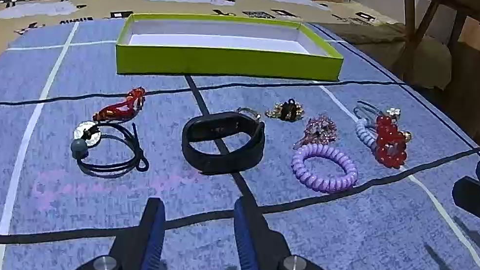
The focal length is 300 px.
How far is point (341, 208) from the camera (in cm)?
18.5
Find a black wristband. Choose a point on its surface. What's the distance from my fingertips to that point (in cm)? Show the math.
Where the fingertips would meet: pixel (197, 206), depth ≈ 13.1 cm
Black wristband: pixel (214, 125), depth ≈ 24.1 cm
Forward = object depth − fingertip depth = 24.1 − 13.1 = 11.0 cm
Right of the fingertips ≈ 1.4 cm
Down from the fingertips ≈ -3.7 cm
Distance = √(forward² + right² + down²) = √(11.0² + 1.4² + (-3.7)²) = 11.7 cm
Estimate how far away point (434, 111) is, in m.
0.327
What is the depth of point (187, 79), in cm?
33.0
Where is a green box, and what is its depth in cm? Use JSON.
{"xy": [220, 35], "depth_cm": 46.4}
